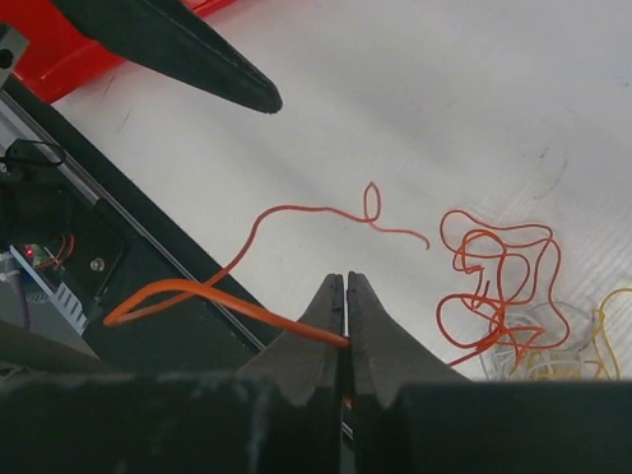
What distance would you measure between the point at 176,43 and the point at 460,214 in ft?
0.884

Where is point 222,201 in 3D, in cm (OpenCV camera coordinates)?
(-8.4, -3.2, 45.6)

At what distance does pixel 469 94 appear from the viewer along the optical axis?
1.178 ft

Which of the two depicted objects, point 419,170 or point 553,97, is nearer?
point 553,97

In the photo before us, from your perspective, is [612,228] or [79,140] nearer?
[612,228]

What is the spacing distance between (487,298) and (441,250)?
49 mm

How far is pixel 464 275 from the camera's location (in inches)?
14.28

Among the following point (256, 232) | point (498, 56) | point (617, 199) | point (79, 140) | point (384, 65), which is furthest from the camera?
point (79, 140)

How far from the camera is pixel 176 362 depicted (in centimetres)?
47.6

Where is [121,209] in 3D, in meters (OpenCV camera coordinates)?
(-0.193, -0.028, 0.510)

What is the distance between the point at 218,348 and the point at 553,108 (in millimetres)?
339

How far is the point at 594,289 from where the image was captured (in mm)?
325

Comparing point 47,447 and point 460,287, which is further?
point 460,287

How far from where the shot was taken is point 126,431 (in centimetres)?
3.3

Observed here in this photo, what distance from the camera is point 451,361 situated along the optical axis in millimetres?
368

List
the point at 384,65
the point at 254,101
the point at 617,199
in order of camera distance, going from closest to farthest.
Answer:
1. the point at 254,101
2. the point at 617,199
3. the point at 384,65

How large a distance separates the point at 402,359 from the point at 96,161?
51.3cm

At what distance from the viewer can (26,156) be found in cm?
55.2

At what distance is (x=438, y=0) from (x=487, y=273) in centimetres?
21.0

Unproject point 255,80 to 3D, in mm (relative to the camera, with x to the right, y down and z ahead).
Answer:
(-18, -46, 146)

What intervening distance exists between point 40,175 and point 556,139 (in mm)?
500

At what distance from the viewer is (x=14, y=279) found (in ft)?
1.894

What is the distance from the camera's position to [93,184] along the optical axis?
1.725 ft
